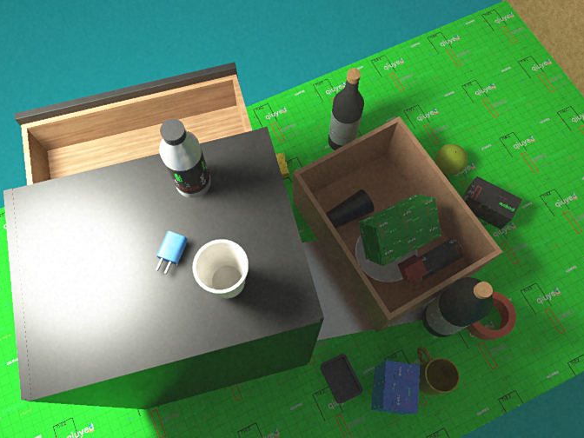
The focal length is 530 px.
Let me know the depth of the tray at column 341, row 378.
Approx. 1.24 m

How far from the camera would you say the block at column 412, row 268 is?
Approx. 1.19 m

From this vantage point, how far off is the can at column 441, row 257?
Approx. 1.25 m

